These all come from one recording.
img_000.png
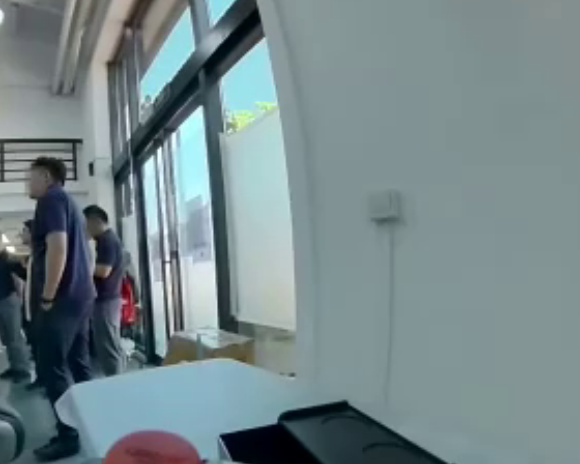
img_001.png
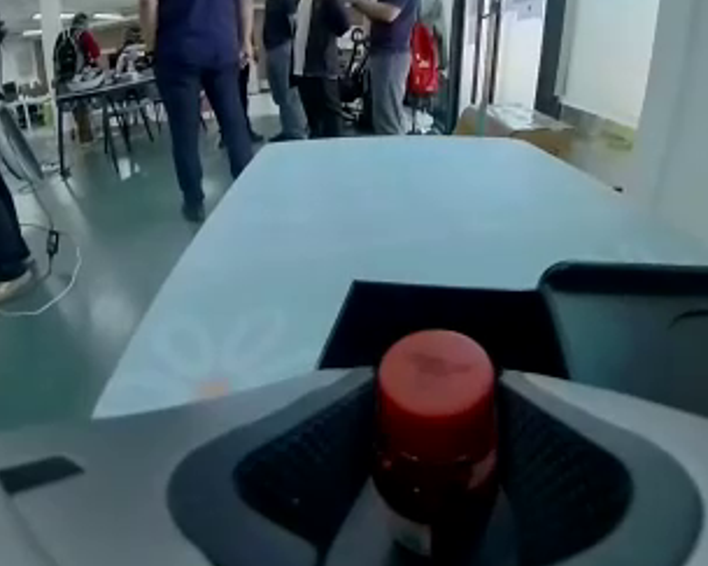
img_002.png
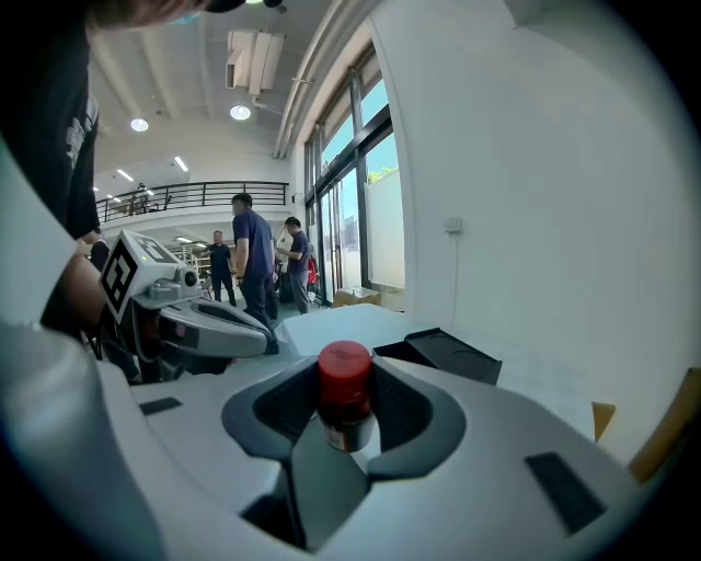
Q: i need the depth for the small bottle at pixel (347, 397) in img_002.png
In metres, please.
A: 0.09m or so.
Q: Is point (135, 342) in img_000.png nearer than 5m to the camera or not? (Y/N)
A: Y.
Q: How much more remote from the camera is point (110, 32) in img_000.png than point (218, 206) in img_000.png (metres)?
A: 1.65m, approximately.
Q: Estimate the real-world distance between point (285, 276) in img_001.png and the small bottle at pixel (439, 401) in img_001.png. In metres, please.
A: Roughly 0.26m.
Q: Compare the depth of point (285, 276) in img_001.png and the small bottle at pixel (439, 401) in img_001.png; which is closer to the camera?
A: It looks like the small bottle at pixel (439, 401) in img_001.png is nearer.
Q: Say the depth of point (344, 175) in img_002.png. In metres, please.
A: It's about 2.59m away.
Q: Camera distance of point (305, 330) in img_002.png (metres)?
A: Estimated at 0.76m.
